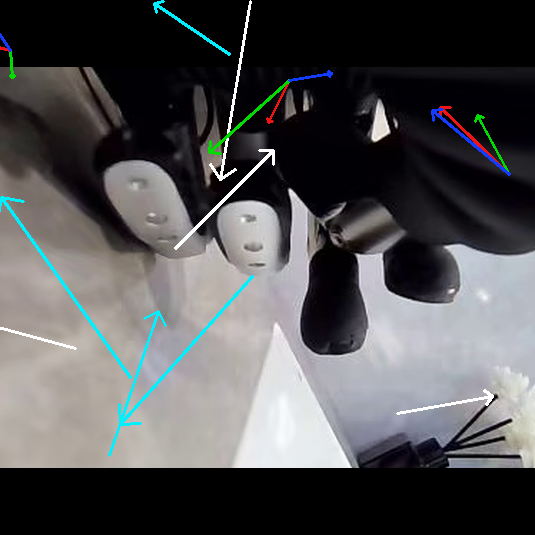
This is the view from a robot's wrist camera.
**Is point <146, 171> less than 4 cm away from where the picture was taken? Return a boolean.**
false

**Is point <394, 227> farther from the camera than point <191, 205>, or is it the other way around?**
point <191, 205>

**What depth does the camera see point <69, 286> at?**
7.7 cm

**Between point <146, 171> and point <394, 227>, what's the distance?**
5.0 cm

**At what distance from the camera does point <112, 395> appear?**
8.0 cm

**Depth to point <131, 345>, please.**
9.2 cm

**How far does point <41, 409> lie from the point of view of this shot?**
6.2 cm

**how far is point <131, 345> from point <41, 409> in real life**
3.0 cm

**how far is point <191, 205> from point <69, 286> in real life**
3.5 cm

